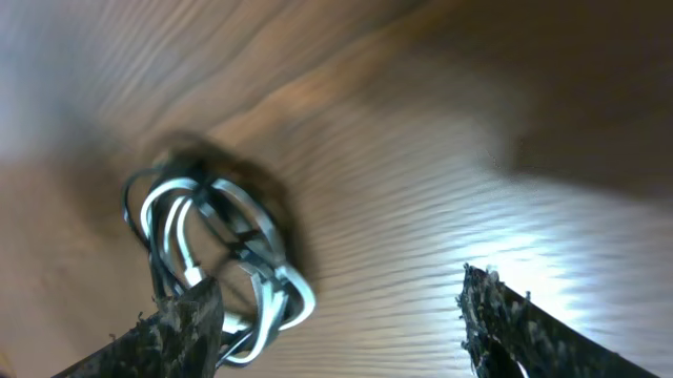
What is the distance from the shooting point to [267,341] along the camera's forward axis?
0.653 ft

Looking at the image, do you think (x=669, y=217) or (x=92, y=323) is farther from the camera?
(x=92, y=323)

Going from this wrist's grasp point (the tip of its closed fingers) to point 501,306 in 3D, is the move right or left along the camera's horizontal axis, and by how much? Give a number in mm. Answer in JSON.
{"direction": "right", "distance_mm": 39}

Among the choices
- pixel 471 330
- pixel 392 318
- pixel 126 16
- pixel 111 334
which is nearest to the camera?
pixel 471 330

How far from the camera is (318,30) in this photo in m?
0.144

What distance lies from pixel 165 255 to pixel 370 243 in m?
0.162

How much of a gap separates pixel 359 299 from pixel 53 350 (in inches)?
23.19

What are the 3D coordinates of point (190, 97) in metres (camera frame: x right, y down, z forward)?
(-0.082, -0.052, 0.196)

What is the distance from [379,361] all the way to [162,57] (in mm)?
211

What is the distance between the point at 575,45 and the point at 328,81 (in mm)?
88

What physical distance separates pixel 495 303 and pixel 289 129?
11.8 cm

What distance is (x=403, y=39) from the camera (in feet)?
0.417

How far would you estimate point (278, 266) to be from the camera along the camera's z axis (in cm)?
18.5

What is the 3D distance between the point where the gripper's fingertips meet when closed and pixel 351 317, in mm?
94

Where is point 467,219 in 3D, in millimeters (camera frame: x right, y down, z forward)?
(53, 13, 134)

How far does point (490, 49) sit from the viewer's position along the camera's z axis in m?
0.114

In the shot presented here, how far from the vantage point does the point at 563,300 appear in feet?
0.410

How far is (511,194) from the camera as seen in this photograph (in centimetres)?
12.4

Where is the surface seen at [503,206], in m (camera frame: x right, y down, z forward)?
(0.063, 0.007, 0.126)

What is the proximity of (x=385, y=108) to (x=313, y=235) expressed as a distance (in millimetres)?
76

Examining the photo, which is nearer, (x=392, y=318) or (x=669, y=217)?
(x=669, y=217)

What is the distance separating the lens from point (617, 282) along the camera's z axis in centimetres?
11.5

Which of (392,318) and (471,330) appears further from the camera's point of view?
(392,318)

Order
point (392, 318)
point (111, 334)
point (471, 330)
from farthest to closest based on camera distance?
point (111, 334) > point (392, 318) > point (471, 330)

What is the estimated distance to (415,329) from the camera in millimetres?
162

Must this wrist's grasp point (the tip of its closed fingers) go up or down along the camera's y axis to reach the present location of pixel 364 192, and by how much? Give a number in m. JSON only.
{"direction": "up", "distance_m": 0.032}

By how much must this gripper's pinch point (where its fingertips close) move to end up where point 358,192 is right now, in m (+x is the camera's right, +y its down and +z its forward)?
(0.012, -0.032, 0.062)
